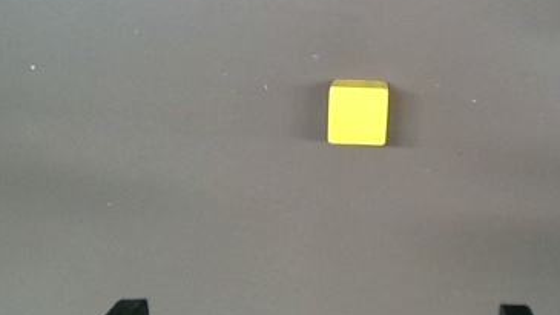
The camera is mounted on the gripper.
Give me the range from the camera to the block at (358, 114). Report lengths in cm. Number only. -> 49.7
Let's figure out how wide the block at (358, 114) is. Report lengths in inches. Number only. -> 2.1
